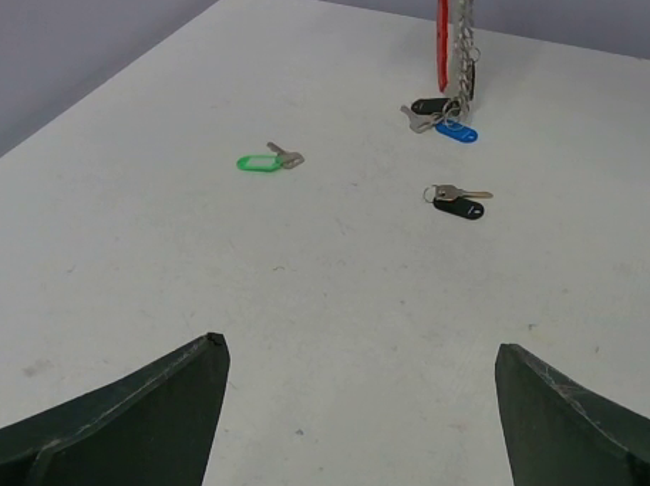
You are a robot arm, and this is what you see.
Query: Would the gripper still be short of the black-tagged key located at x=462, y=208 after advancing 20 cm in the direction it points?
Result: Yes.
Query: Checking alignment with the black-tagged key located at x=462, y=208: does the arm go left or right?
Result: Right.
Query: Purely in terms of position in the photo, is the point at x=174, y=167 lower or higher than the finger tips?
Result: Higher.
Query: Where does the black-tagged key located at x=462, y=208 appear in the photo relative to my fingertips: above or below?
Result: Above.
